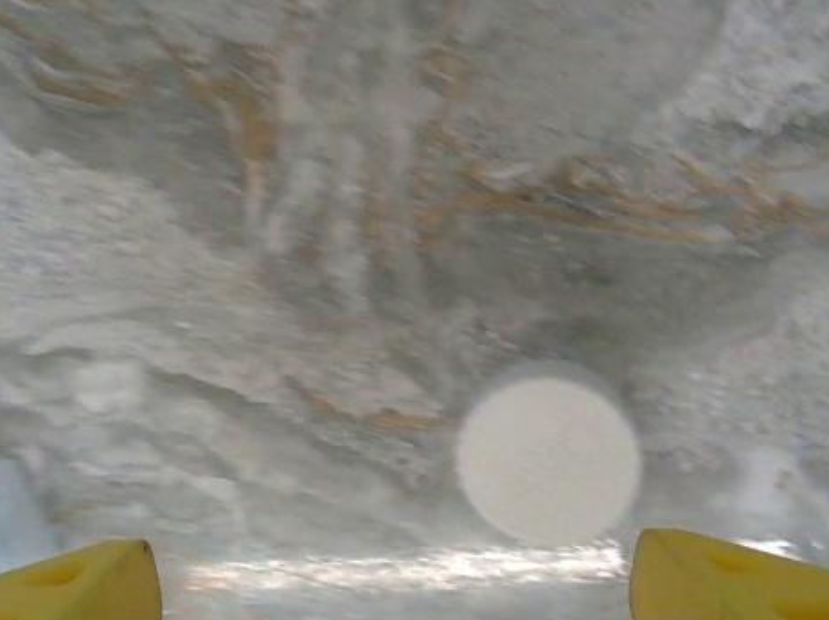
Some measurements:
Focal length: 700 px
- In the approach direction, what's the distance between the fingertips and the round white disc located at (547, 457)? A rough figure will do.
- 0.06 m
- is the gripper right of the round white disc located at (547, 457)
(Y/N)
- N
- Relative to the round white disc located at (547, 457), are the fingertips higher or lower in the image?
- lower
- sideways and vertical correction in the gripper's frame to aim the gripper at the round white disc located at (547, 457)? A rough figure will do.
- 0.04 m right, 0.03 m down
